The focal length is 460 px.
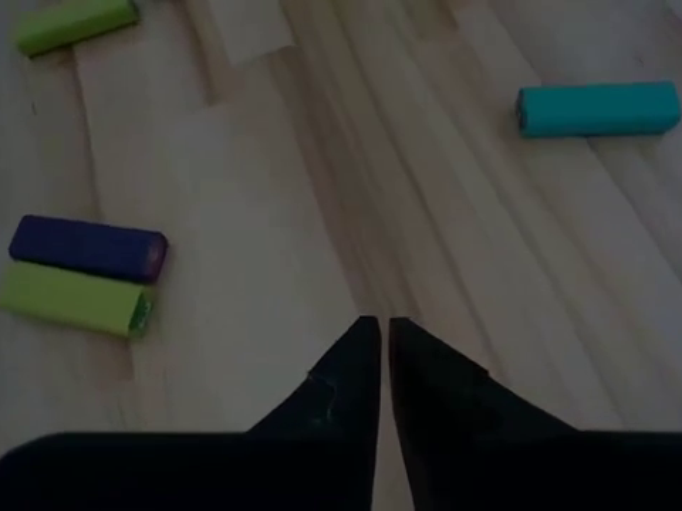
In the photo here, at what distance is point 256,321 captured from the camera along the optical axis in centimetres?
22.0

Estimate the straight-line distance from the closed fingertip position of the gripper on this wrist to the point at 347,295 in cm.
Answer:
11.2

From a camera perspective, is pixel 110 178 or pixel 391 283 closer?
pixel 391 283

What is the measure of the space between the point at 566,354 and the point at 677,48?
0.19 metres

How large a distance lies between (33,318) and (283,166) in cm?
14.9

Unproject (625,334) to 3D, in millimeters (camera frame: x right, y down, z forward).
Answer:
(127, 35, 203)

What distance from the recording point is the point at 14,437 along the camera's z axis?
8.25 inches

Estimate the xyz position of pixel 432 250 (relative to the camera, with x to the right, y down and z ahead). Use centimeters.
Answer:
(4.5, -0.2, 22.6)

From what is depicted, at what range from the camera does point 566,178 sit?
9.20 inches

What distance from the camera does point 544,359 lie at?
0.664 feet

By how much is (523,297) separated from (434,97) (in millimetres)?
122

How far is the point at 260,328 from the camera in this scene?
218 millimetres

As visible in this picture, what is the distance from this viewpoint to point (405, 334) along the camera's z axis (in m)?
0.09

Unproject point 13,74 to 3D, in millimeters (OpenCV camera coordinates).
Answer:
(-211, -116, 294)

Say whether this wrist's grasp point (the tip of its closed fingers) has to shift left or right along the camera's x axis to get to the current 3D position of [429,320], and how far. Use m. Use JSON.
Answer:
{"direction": "right", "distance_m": 0.031}

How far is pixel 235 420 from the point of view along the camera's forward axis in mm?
204

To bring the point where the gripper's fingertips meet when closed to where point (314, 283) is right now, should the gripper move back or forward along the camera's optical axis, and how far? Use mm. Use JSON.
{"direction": "forward", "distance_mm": 115}

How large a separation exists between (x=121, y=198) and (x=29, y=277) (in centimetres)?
6.0

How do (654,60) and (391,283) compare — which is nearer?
(391,283)

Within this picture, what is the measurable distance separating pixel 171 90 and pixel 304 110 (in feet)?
0.28

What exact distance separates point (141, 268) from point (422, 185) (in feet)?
0.48

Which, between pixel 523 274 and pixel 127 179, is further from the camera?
pixel 127 179

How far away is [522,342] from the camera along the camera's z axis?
206 millimetres

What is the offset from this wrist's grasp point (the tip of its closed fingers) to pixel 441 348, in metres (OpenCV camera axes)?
(0.008, -0.002, -0.023)

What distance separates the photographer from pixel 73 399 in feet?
0.70
